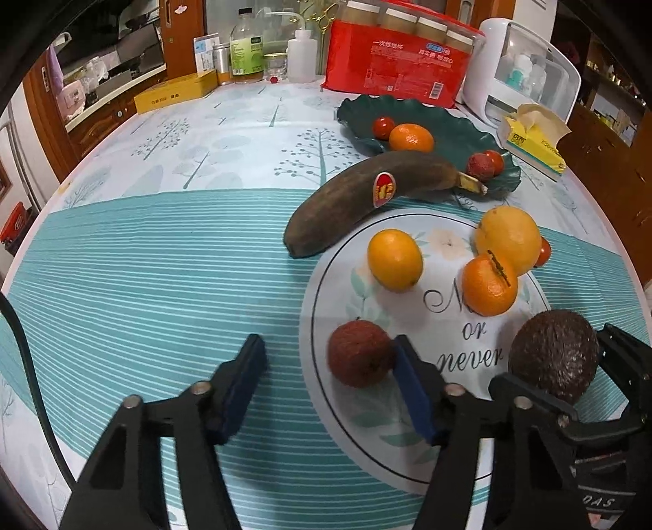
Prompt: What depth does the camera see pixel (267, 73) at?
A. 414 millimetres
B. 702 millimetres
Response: A.

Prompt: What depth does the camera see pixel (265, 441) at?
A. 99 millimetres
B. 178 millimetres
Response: A.

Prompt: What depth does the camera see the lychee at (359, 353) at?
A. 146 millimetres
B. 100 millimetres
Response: B.

